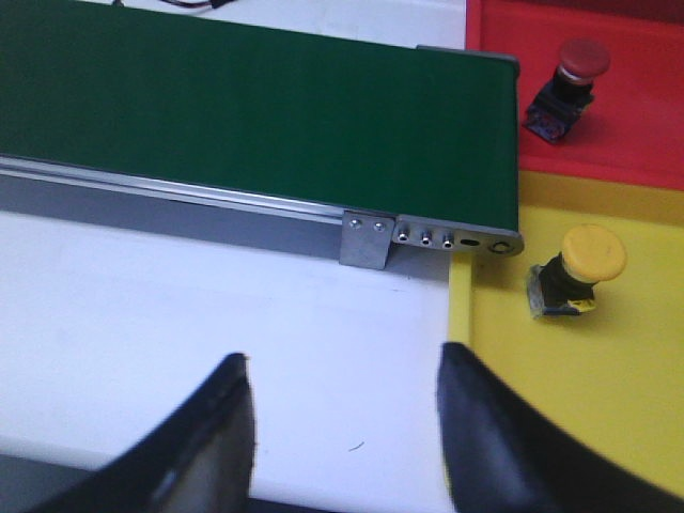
Question: Relative to the yellow button at pixel [594, 255], is a rightward gripper move in the camera view a move toward or away from it?
Answer: toward

Question: Which side of the yellow button at pixel [594, 255] is its near side to the gripper, right or left, as the camera sees it?
Answer: left

Question: Measured horizontally, which side edge of the photo is a longer distance from the red tray at pixel [627, 139]: right or left?
Answer: left

Question: If this photo were printed as a transparency, would the red button at pixel [585, 58] appear on the right or left when viewed face-down?
Answer: left

